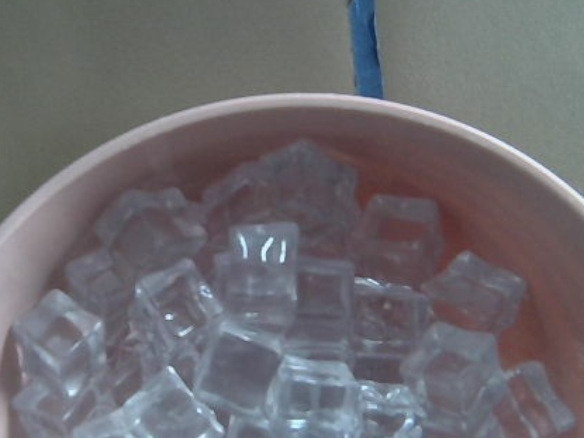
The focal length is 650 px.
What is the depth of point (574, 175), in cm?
25.0
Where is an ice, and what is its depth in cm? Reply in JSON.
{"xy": [476, 296], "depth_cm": 20.4}
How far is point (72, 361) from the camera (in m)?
0.20
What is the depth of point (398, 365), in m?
0.20
